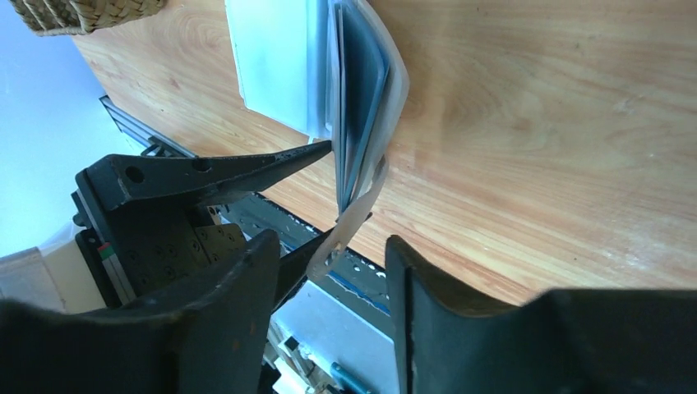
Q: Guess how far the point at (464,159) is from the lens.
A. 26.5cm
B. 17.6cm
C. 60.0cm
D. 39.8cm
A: B
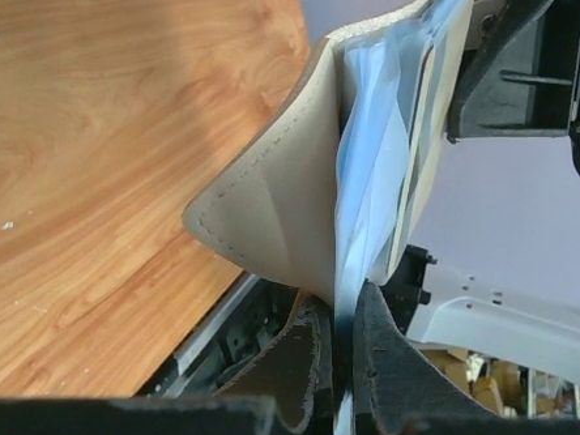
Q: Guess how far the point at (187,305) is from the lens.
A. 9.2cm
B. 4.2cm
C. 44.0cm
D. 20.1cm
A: C
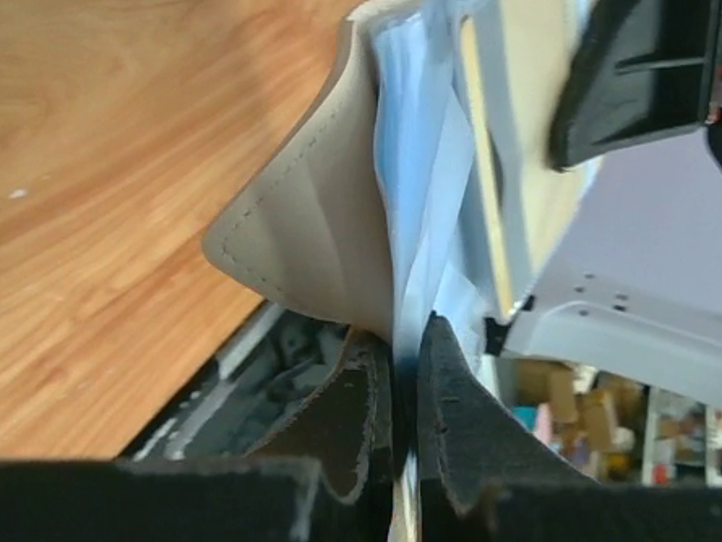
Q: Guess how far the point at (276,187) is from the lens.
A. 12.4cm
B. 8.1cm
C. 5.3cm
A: A
